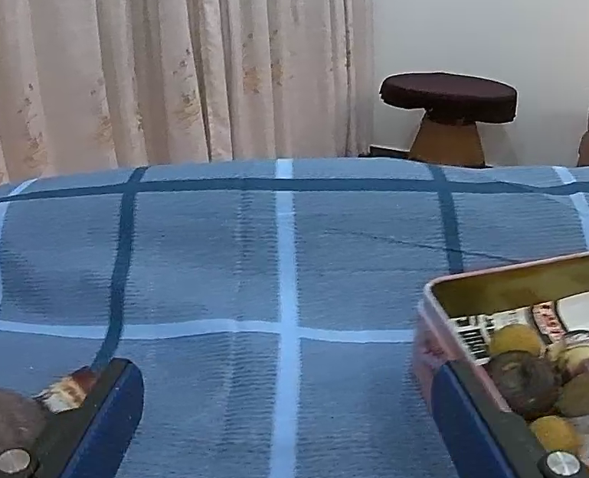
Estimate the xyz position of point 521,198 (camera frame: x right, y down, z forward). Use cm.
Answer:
(15.5, -2.8, 29.5)

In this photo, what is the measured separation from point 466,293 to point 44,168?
1.06 metres

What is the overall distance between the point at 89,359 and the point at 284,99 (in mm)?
1724

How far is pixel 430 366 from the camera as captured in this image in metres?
0.20

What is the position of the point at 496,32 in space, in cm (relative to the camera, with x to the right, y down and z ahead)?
(104.7, -106.5, 210.8)

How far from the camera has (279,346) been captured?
0.24m

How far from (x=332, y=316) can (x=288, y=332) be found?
2.9 centimetres

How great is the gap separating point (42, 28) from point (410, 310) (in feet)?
3.57

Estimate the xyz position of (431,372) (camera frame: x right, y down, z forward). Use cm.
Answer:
(6.2, 6.0, 20.1)

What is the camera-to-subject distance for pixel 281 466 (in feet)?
0.59

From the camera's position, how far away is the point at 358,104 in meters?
2.40

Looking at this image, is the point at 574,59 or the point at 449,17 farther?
the point at 449,17

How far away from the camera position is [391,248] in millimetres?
287

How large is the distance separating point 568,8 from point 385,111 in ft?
3.88

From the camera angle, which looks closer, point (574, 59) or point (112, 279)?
point (112, 279)

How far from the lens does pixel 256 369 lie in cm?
22.9

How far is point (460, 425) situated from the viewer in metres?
0.09

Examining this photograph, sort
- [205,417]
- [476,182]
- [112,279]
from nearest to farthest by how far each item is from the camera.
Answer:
[205,417], [112,279], [476,182]

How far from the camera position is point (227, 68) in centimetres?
146.7

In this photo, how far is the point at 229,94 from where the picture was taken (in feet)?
4.96

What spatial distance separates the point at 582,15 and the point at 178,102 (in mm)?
1988

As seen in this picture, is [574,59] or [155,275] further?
[574,59]

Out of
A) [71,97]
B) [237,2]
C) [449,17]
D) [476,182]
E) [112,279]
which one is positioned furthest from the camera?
[449,17]
